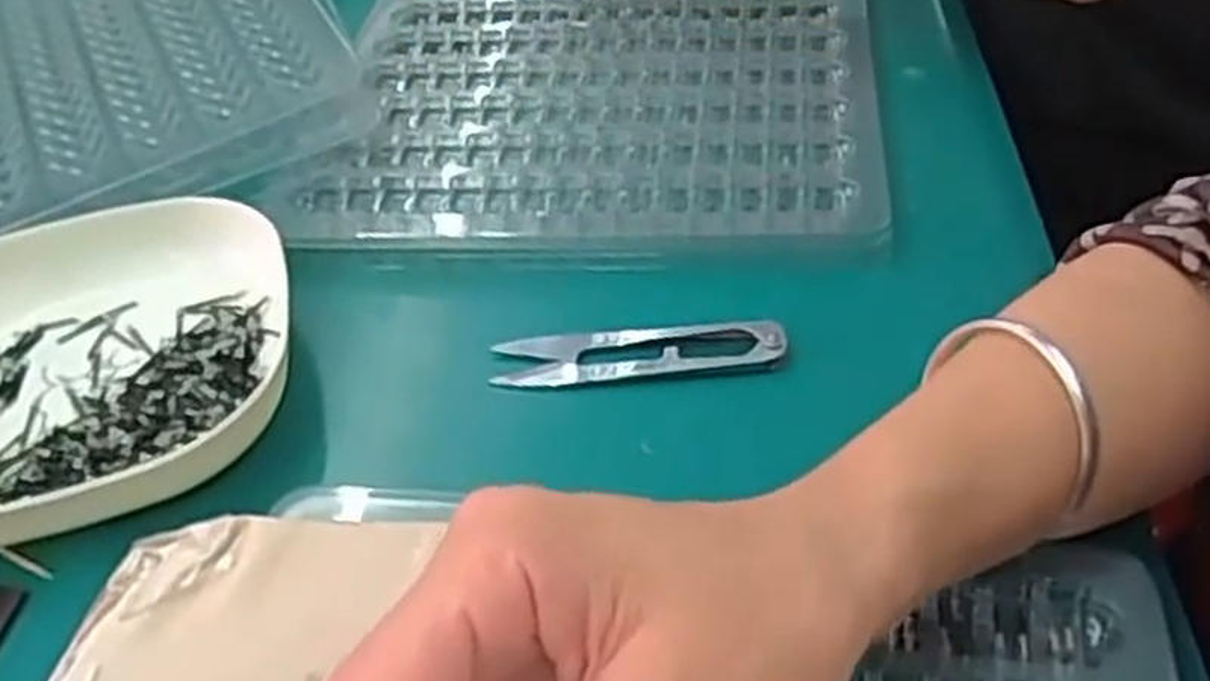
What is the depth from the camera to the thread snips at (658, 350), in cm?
41.3
